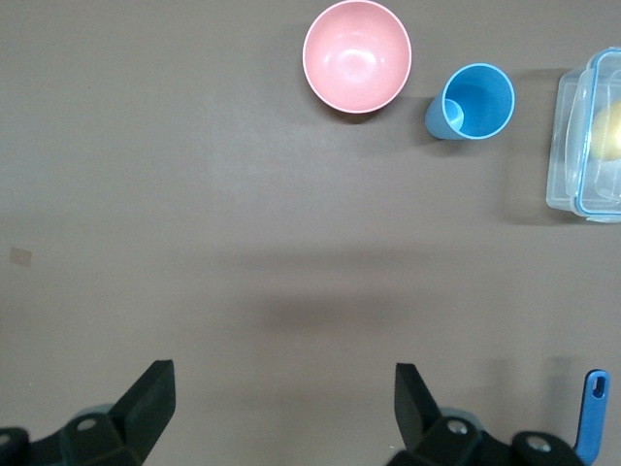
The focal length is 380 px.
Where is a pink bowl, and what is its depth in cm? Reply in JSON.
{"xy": [356, 52], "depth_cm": 49.9}
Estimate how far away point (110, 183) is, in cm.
52.6
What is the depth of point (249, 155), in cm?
52.6
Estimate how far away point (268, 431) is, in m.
0.576
